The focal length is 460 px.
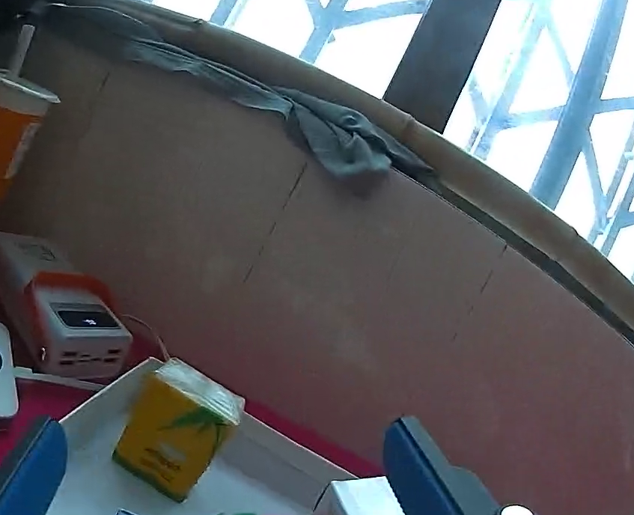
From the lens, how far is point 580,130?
0.612m

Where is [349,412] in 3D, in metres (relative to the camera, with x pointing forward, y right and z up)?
(0.412, 0.034, -0.142)

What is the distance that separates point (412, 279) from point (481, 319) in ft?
0.262

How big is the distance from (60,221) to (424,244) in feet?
1.066

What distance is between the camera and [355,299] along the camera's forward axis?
396 millimetres

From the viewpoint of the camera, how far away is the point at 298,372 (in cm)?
40.3

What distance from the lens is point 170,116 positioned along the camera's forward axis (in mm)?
362

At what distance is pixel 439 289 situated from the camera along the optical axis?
39.9 centimetres

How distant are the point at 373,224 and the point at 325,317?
8.9 cm

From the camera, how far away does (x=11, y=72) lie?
293 mm

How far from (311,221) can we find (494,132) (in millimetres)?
366

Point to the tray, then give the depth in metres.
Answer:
[110, 391], 0.236 metres

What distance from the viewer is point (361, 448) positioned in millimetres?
418

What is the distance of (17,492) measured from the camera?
0.067 metres

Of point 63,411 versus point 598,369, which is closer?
point 63,411

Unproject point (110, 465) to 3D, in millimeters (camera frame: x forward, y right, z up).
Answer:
(224, -114, -119)

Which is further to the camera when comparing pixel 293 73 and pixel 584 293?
pixel 584 293

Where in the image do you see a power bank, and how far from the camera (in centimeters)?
(72,316), 27.4 centimeters
